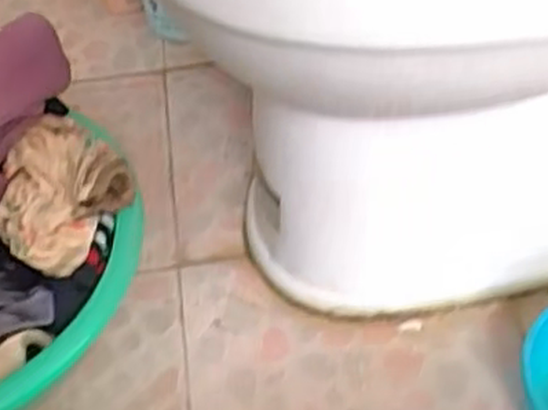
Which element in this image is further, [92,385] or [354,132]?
[92,385]

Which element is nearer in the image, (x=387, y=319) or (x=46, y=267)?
(x=46, y=267)

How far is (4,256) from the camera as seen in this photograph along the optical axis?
2.106 feet

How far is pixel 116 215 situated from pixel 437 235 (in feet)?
0.912

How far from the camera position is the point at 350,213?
27.31 inches

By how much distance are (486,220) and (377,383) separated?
0.558ft

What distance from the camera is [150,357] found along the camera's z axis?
72.4 cm

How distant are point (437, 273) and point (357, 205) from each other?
0.104 meters

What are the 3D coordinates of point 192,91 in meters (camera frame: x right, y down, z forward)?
(-0.096, -0.134, 0.938)

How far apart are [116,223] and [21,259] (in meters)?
0.082

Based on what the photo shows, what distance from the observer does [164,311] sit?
750 millimetres

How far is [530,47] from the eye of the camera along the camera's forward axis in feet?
1.449

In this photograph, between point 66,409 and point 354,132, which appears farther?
point 66,409

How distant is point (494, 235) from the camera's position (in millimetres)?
688

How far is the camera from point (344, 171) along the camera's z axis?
66.3 cm

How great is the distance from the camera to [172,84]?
952mm

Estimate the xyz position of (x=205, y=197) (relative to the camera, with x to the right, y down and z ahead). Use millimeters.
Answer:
(-72, -8, 845)

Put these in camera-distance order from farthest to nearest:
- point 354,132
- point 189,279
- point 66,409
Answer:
1. point 189,279
2. point 66,409
3. point 354,132

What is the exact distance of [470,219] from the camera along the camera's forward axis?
681 mm

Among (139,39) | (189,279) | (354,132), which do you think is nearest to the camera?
(354,132)

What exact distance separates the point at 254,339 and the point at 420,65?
357 mm

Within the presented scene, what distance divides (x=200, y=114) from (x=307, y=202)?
10.88 inches

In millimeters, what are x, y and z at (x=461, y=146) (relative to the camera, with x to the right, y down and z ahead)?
(152, -47, 628)
